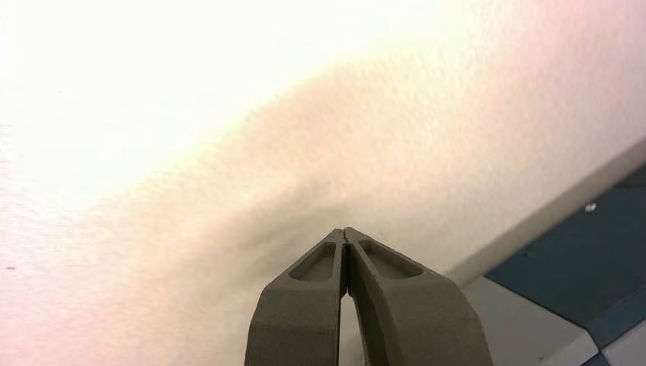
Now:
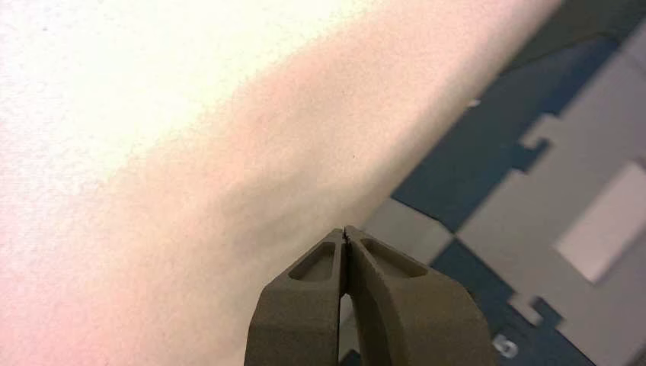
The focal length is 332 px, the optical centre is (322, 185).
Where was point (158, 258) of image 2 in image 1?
[173, 338]
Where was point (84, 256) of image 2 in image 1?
[95, 333]
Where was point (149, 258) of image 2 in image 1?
[164, 337]
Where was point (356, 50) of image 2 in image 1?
[387, 130]
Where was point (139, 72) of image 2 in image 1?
[169, 145]
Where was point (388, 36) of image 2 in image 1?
[420, 117]
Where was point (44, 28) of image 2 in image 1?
[80, 102]
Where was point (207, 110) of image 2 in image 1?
[234, 186]
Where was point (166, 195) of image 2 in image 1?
[186, 271]
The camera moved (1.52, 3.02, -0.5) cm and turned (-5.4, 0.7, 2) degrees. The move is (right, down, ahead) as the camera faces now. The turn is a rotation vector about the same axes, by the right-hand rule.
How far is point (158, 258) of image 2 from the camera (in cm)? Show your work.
Same point in image 1: (173, 338)
Lens distortion: small
Corrected for the turn = (173, 338) rotated by (5.4, -0.7, -2) degrees = (179, 307)
Parallax in y = 307 − 258 = 49 px
Pixels from centre = 307 − 185 = 122 px
Depth = (focal length × move down − pixels from centre × move ahead) / parallax = (332 × 3.02 − 122 × (-0.5)) / 49 = (1002.64 − (-61)) / 49 = 1063.64 / 49 = 21.7 cm
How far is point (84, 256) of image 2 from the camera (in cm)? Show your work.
Same point in image 1: (95, 333)
Lens distortion: small
Corrected for the turn = (95, 333) rotated by (5.4, -0.7, -2) degrees = (102, 305)
Parallax in y = 305 − 256 = 49 px
Pixels from centre = 305 − 185 = 120 px
Depth = (focal length × move down − pixels from centre × move ahead) / parallax = (332 × 3.02 − 120 × (-0.5)) / 49 = (1002.64 − (-60)) / 49 = 1062.64 / 49 = 21.7 cm
